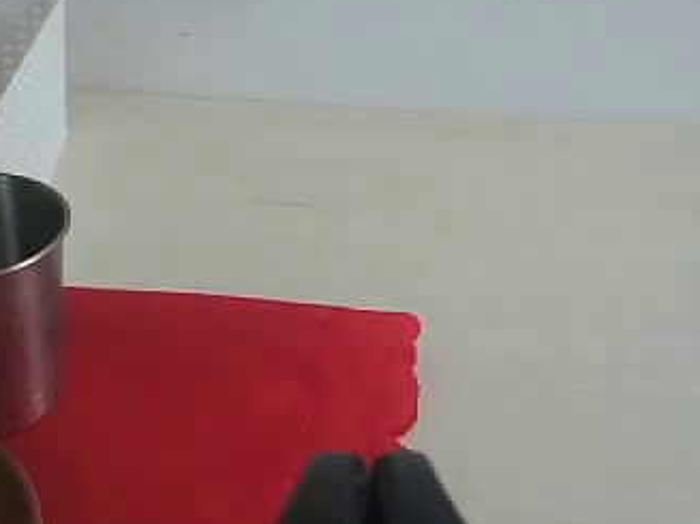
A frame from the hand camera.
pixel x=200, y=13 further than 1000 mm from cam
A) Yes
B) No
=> B)
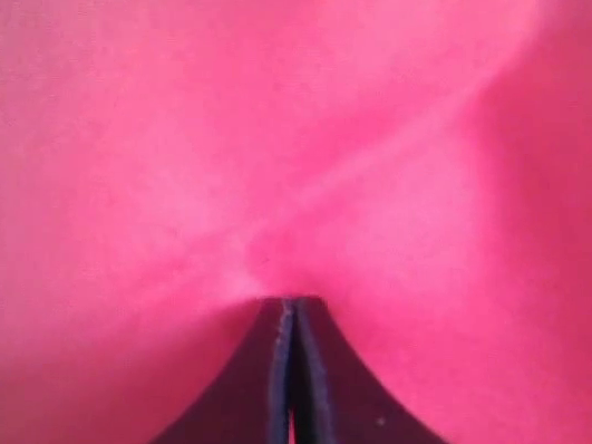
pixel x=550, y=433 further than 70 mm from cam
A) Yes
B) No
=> A)
